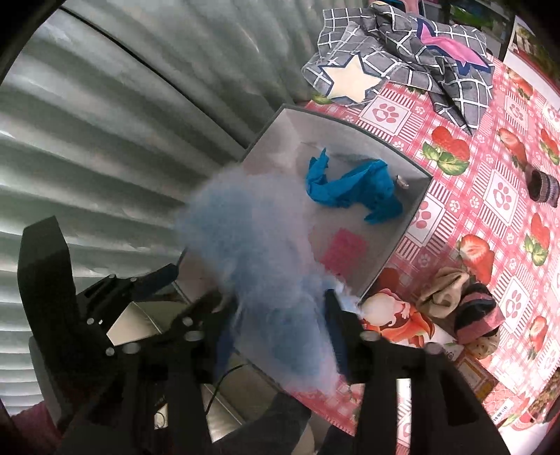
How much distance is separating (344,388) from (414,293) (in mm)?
172

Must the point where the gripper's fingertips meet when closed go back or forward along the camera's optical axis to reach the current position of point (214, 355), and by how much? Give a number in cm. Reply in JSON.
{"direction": "back", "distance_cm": 5.8}

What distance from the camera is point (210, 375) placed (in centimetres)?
6.5

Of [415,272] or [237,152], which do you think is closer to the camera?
[415,272]

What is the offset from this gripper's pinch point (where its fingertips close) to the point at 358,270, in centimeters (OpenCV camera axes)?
(9.7, 0.3, 13.4)

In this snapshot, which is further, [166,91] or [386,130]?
[166,91]

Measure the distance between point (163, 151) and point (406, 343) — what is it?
0.72 meters

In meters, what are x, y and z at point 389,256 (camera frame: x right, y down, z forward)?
(0.099, 0.016, 0.183)

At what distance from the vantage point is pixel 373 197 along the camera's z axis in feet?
0.83

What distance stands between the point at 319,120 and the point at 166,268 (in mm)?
239

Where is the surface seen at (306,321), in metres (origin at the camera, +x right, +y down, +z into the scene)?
(0.013, 0.045, 0.110)

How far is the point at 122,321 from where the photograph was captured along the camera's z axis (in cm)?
56.9

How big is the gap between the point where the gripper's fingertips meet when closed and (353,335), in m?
0.06

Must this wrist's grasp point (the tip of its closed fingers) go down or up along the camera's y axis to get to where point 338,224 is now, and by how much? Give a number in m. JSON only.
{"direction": "up", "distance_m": 0.057}

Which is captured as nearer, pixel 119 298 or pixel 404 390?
pixel 119 298

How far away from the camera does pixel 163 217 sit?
70.4cm

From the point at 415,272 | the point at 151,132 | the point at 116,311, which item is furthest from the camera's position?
the point at 151,132

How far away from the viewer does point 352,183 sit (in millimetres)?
252

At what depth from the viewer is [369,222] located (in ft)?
0.85

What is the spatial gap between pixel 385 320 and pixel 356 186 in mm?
163

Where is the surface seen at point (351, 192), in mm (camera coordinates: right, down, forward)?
(89, -60, 264)

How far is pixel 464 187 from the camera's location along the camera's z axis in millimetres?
230

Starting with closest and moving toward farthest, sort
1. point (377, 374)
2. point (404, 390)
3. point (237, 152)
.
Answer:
1. point (377, 374)
2. point (404, 390)
3. point (237, 152)

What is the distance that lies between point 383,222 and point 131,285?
29.6 cm

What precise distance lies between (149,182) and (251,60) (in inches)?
21.28

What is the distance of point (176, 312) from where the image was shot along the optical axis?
2.460ft

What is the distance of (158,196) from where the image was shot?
2.089 ft
